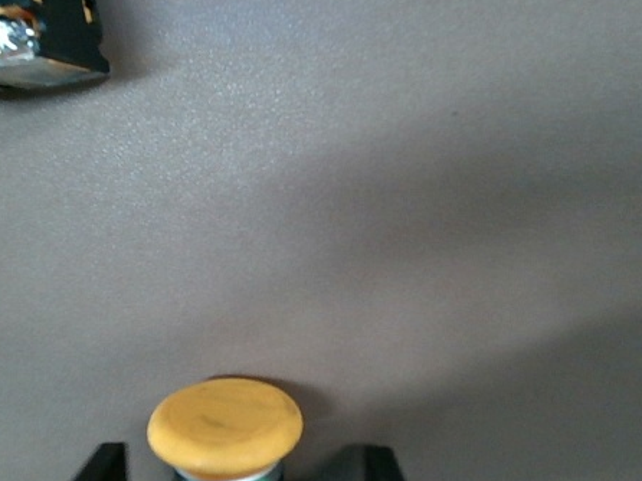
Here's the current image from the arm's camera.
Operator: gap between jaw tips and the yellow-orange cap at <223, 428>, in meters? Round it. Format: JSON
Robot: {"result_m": 0.03}
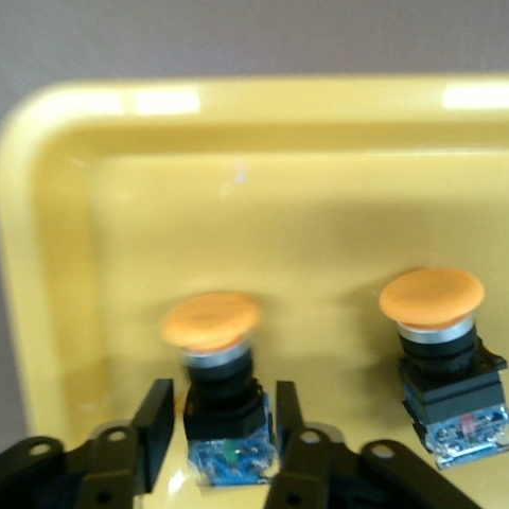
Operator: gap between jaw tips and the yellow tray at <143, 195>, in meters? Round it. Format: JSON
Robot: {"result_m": 0.09}
